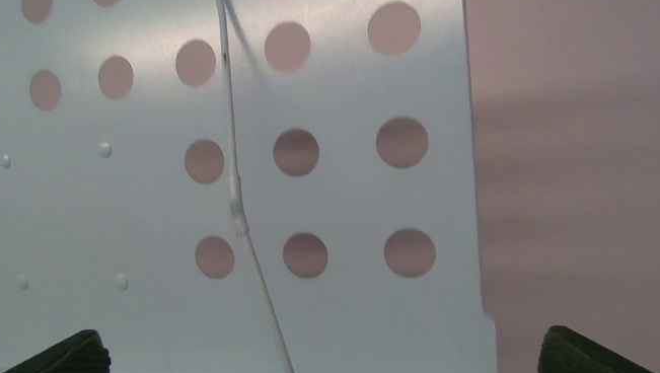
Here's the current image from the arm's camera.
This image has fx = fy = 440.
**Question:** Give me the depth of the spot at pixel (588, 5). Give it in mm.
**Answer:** 162 mm.

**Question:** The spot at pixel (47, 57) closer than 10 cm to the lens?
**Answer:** Nope.

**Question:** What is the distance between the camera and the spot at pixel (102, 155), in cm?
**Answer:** 20.5 cm.

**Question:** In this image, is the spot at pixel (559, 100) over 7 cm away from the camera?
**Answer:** Yep.

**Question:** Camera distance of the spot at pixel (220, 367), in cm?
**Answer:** 19.5 cm.

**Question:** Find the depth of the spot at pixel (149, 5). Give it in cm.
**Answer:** 19.4 cm.

